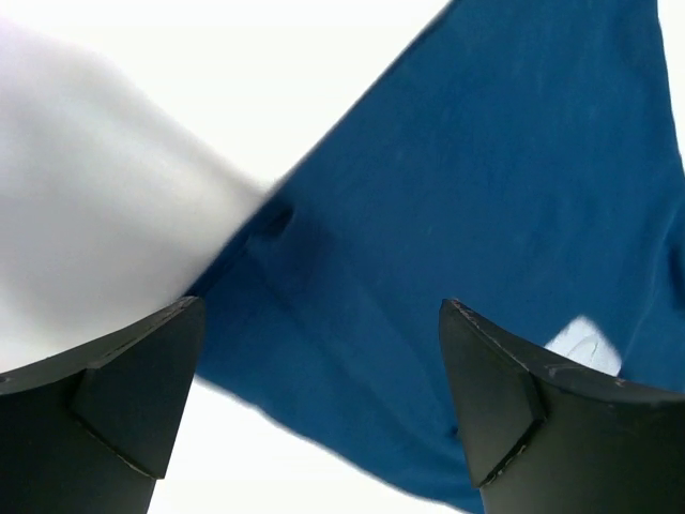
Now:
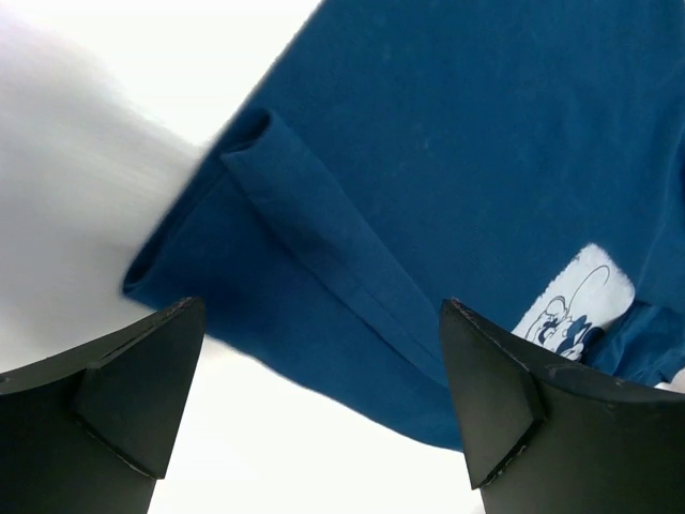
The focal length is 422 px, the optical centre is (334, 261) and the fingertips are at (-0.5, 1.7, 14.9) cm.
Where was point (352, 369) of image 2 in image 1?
[347, 423]
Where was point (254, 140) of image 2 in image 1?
[276, 228]
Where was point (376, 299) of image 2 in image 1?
[372, 363]
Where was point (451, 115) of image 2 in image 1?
[453, 205]
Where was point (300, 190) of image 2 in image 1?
[311, 268]
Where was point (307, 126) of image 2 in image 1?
[323, 214]
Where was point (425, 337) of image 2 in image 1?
[415, 399]
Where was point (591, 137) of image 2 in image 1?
[583, 226]
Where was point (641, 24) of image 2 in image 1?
[633, 136]
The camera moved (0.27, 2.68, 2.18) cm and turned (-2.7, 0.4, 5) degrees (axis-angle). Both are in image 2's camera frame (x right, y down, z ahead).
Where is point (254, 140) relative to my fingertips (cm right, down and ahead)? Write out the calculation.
Same point in image 1: (276, 228)
Lens distortion: small
With the camera's turn undone = (276, 228) rotated by (2.7, -0.4, -5) degrees = (269, 213)
Shift in y = 213 - 140 = 73 px
Pixels from centre = 213 - 261 = -48 px
Depth = (focal length × move down - pixels from centre × move ahead) / shift = (422 × 2.68 - (-48) × 2.18) / 73 = (1130.96 - (-104.64)) / 73 = 1235.6 / 73 = 16.9 cm
Right of the camera = (x - centre x) × depth / focal length = (254 - 334) × 16.9 / 422 = -3.2 cm
Down from the camera = (y - centre y) × depth / focal length = (140 - 261) × 16.9 / 422 = -4.8 cm
Offset = (right, down, depth) - fingertips = (-3.2, -4.8, 16.9) - (-0.5, 1.7, 14.9) = (-2.7, -6.5, 2.0) cm
Is that point where the fingertips would close? no
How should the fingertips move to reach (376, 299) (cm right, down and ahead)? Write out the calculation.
Same point in image 1: (372, 363)
Lens distortion: small
With the camera's turn undone = (372, 363) rotated by (2.7, -0.4, -5) degrees = (376, 339)
Shift in y = 339 - 299 = 40 px
Pixels from centre = 339 - 261 = 78 px
Depth = (focal length × move down - pixels from centre × move ahead) / shift = (422 × 2.68 - 78 × 2.18) / 40 = (1130.96 - 170.04) / 40 = 960.92 / 40 = 24.0 cm
Right of the camera = (x - centre x) × depth / focal length = (376 - 334) × 24.0 / 422 = 2.4 cm
Down from the camera = (y - centre y) × depth / focal length = (299 - 261) × 24.0 / 422 = 2.2 cm
Offset = (right, down, depth) - fingertips = (2.4, 2.2, 24.0) - (-0.5, 1.7, 14.9) = (2.9, 0.5, 9.1) cm
Is that point where the fingertips would close? no
